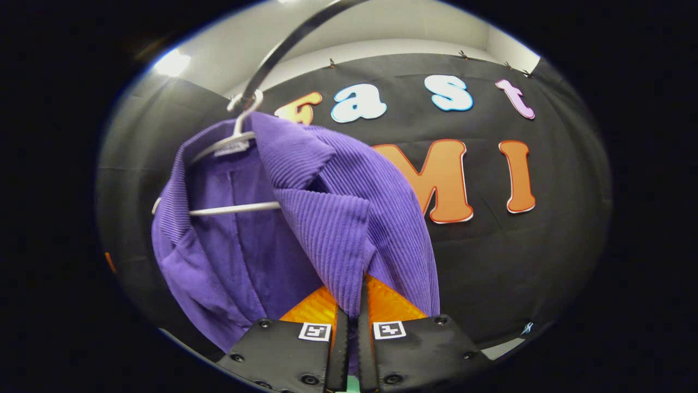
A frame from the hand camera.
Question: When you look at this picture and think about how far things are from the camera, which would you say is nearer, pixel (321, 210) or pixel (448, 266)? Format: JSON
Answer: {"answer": "pixel (321, 210)"}

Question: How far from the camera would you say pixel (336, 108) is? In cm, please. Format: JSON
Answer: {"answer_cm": 67.0}

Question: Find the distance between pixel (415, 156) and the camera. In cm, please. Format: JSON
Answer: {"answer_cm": 56.8}

